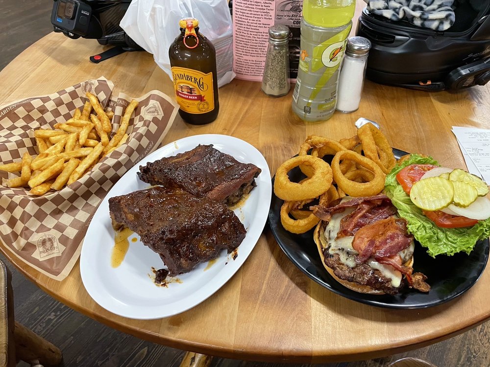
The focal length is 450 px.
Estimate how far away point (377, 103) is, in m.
0.827
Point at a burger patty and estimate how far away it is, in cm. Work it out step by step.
Location: (360, 274)
Edge pixels: (325, 259), (399, 290)
Apparent span = √((399 - 325)² + (290 - 259)²) = 80 px
Real span ≈ 9.0 cm
Distance = focal length · real span / apparent span = 450 · 9.0 / 80 = 50.6 cm
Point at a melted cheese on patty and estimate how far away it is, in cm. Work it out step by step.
Location: (352, 253)
Edge pixels: (325, 229), (401, 273)
Apparent span = √((401 - 325)² + (273 - 229)²) = 88 px
Real span ≈ 10.2 cm
Distance = focal length · real span / apparent span = 450 · 10.2 / 88 = 52.2 cm
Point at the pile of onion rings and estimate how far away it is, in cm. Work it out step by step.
Location: (332, 177)
Edge pixels: (281, 208), (386, 141)
Apparent span = √((386 - 281)² + (208 - 141)²) = 125 px
Real span ≈ 16.9 cm
Distance = focal length · real span / apparent span = 450 · 16.9 / 125 = 60.8 cm
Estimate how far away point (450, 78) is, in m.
0.802
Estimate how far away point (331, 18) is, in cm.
66.2
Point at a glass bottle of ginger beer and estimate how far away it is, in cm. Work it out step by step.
Location: (194, 74)
Edge pixels: (187, 17), (201, 124)
Apparent span = √((201 - 187)² + (124 - 17)²) = 108 px
Real span ≈ 16.7 cm
Distance = focal length · real span / apparent span = 450 · 16.7 / 108 = 69.6 cm
